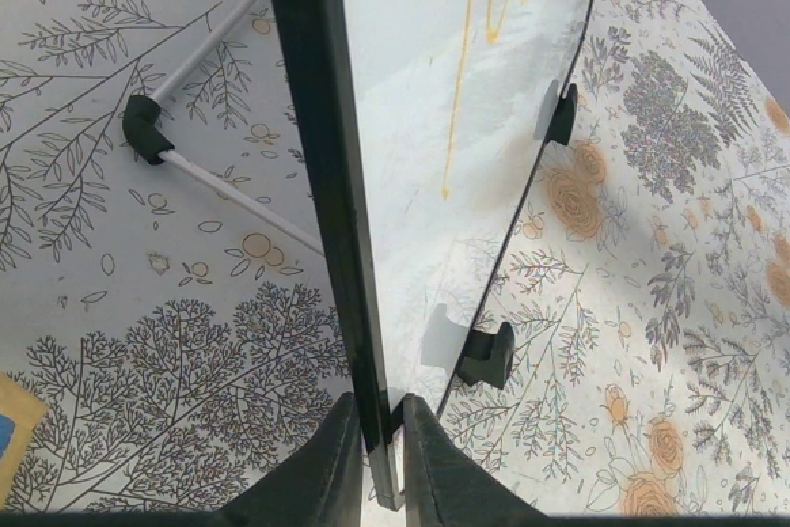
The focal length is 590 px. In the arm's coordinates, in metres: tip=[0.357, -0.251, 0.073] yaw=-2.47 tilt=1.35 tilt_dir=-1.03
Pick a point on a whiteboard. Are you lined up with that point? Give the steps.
Whiteboard: pixel (460, 64)
Spot straight below the gripper: (294, 456)
Error right in the picture ≈ -0.022 m, after correcting for the viewing angle (in raw pixels, the point is right of the landing spot)
Error up in the picture ≈ 0.039 m
Picture right, in the arm's axes = (cos(yaw), sin(yaw)) = (cos(-2.47), sin(-2.47)) = (-0.783, -0.622)
Picture up, in the arm's axes = (-sin(yaw), cos(yaw)) = (0.622, -0.783)
Move = error right * picture right + error up * picture up = -0.022 * (-0.783, -0.622) + 0.039 * (0.622, -0.783) = (0.041, -0.017) m
Target = tip + move = (0.357, -0.251) + (0.041, -0.017) = (0.398, -0.268) m
Distance to move = sqrt(0.041^2 + (-0.017)^2) = 0.044 m
Lined up (within 0.02 m)? 0.044 >= 0.02, so no
